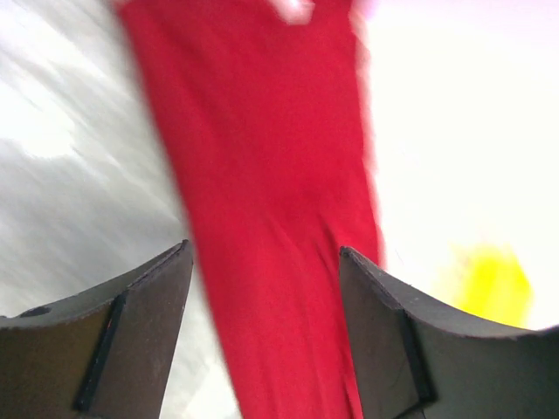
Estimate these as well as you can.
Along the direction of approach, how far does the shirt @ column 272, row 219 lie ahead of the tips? 12.9 centimeters.
